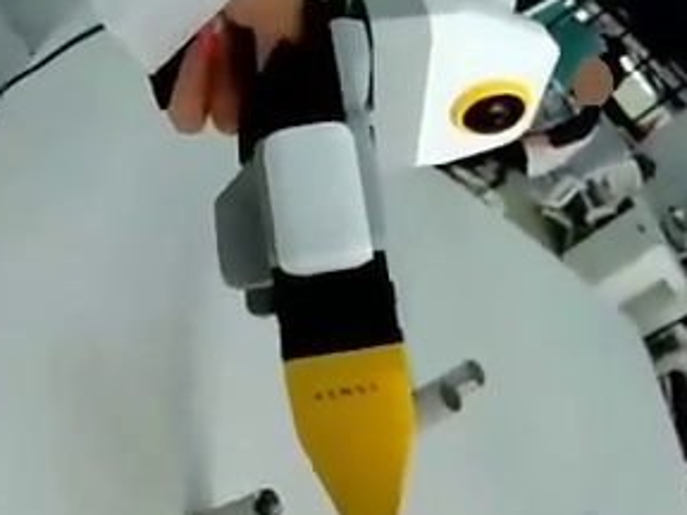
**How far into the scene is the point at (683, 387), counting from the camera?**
3407 mm

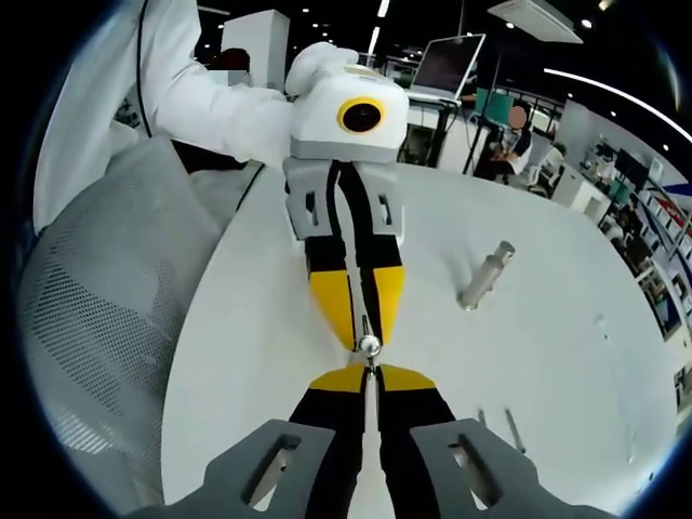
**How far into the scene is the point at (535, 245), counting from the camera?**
337 mm

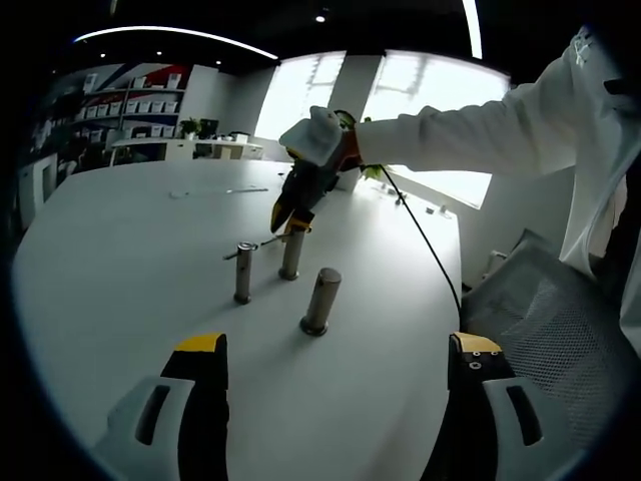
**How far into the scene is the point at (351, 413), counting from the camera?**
122 mm

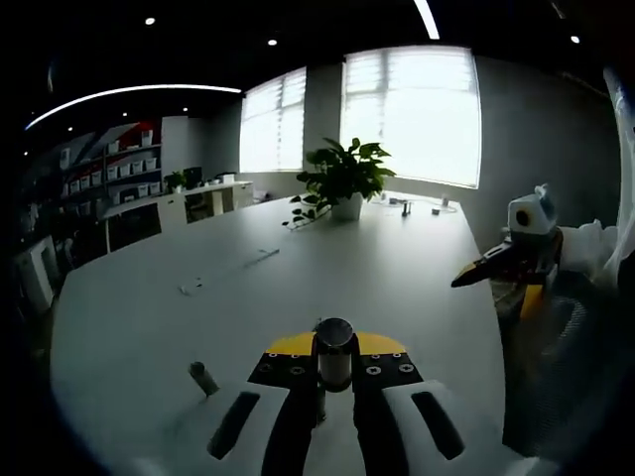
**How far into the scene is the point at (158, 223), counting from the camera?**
2207 mm

